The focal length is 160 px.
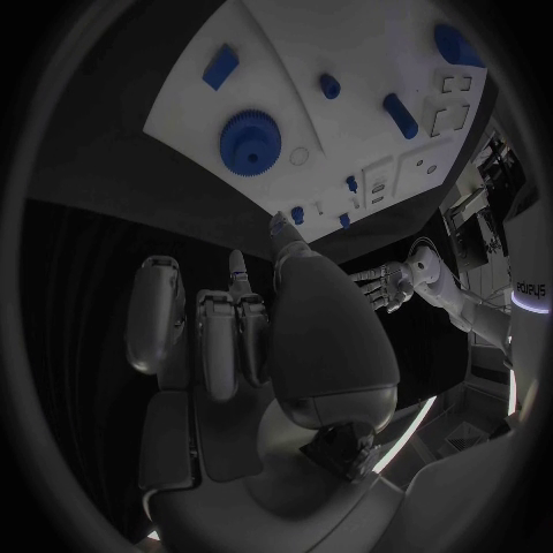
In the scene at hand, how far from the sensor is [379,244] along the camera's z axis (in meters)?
0.572

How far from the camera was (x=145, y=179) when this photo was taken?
0.437ft

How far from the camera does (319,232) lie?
0.363 meters

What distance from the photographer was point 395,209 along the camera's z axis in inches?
12.29

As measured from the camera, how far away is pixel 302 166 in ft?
0.586

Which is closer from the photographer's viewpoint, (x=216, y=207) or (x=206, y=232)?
(x=216, y=207)

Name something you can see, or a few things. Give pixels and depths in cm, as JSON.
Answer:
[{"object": "gear", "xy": [249, 141], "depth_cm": 11.5}]

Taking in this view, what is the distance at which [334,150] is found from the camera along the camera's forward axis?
0.486 feet

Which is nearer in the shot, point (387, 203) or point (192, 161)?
point (192, 161)

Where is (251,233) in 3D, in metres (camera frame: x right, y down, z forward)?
(-0.041, -0.070, 0.313)

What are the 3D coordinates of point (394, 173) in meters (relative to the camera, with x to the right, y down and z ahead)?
(0.207, -0.139, 0.192)

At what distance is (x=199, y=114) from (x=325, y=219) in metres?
0.279

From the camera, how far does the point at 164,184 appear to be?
0.152m

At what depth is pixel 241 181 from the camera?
18.4 cm

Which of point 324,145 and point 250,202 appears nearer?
point 324,145

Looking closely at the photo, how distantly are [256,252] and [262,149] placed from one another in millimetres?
286

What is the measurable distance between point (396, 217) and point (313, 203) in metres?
0.311

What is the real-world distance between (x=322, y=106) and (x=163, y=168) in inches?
6.71
